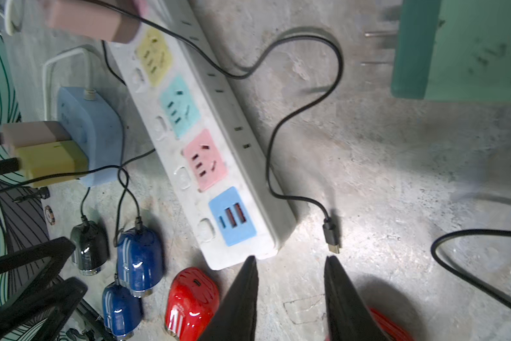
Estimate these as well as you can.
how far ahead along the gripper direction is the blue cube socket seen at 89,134 155 millimetres
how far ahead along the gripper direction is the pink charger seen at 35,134 153 millimetres
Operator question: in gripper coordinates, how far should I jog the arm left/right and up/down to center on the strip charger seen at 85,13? left 129 millimetres, then up 95 millimetres
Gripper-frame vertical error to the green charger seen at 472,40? up 84 millimetres
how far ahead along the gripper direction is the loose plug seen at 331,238 42 millimetres
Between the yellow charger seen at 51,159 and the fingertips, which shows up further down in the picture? the fingertips
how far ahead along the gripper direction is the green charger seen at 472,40 27 millimetres
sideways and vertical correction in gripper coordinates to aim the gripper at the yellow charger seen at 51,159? left 251 millimetres, then down 28 millimetres
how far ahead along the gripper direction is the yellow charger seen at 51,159 135 millimetres
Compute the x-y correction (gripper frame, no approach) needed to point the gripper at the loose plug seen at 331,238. right 28 millimetres, then down 30 millimetres
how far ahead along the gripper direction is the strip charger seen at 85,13 94 millimetres
